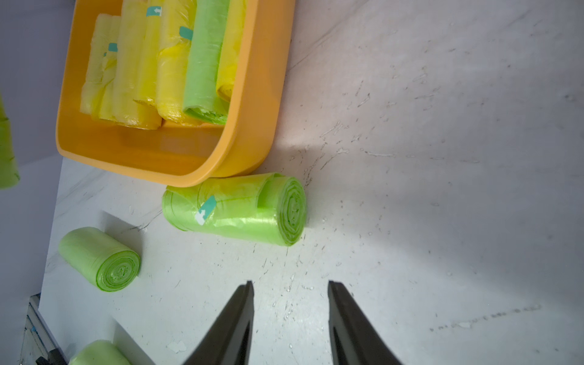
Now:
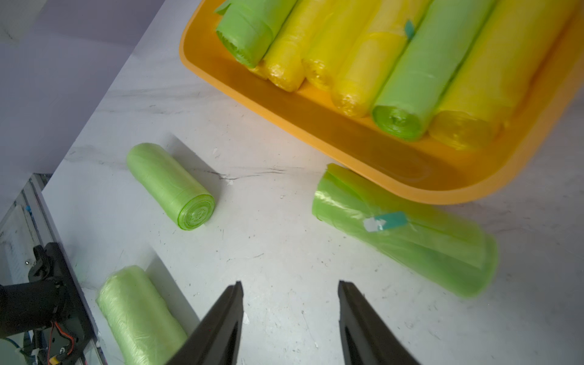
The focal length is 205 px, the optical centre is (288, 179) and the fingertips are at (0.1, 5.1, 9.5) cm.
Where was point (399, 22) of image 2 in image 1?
[174, 32]
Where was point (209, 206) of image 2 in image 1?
[129, 260]
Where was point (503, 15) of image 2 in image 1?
out of view
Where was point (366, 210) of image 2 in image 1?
[193, 207]
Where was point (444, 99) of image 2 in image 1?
[217, 79]
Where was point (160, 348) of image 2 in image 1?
out of view
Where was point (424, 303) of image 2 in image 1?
[292, 262]
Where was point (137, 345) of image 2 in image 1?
out of view
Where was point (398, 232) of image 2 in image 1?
[215, 215]
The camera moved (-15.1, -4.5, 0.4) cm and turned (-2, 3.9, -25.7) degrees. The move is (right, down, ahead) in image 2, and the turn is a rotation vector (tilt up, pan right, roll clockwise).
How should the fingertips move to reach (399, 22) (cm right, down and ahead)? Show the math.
Same point in image 1: (174, 32)
Lens distortion: small
Corrected for the turn = (174, 32) rotated by (2, -3.9, 25.7) degrees = (234, -24)
Disparity in x = 234 − 399 = -165 px
Pixels from centre = 234 − 288 = -54 px
Depth = (focal length × move right − pixels from centre × move ahead) / disparity = (205 × (-15.1) − (-54) × 0.4) / (-165) = (-3095.5 − (-21.6)) / (-165) = -3073.9 / (-165) = 18.6 cm
Right of the camera ≈ 10.1 cm
Down from the camera ≈ -13.3 cm
Offset = (right, down, depth) − fingertips = (10.1, -13.3, 18.6) − (0.1, 5.1, 9.5) = (10.0, -18.4, 9.1) cm
Between the fingers? no
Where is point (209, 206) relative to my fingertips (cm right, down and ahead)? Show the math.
Same point in image 1: (129, 260)
Lens distortion: small
Corrected for the turn = (129, 260) rotated by (2, -3.9, 25.7) degrees = (87, 173)
Disparity in x = 87 − 209 = -122 px
Pixels from centre = 87 − 288 = -201 px
Depth = (focal length × move right − pixels from centre × move ahead) / disparity = (205 × (-15.1) − (-201) × 0.4) / (-122) = (-3095.5 − (-80.4)) / (-122) = -3015.1 / (-122) = 24.7 cm
Right of the camera ≈ -9.6 cm
Down from the camera ≈ 3.1 cm
Offset = (right, down, depth) − fingertips = (-9.6, 3.1, 24.7) − (0.1, 5.1, 9.5) = (-9.7, -2.0, 15.2) cm
Between the fingers? no
